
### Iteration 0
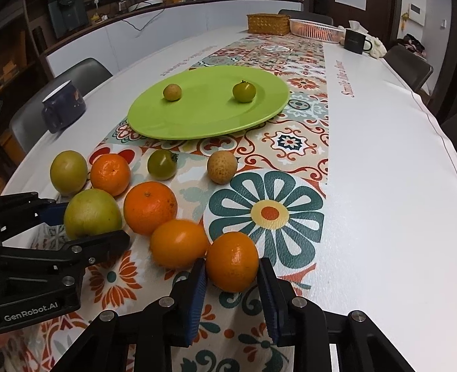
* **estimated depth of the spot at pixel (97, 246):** 0.107 m

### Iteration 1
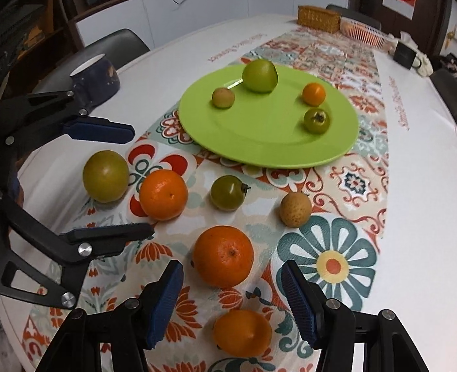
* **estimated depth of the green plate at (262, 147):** 0.190 m
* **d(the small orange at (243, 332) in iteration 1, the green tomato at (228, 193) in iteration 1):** 0.099 m
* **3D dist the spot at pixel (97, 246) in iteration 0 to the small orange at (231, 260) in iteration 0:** 0.087 m
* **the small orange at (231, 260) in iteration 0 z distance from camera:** 0.100 m
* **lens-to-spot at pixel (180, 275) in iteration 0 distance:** 0.128 m
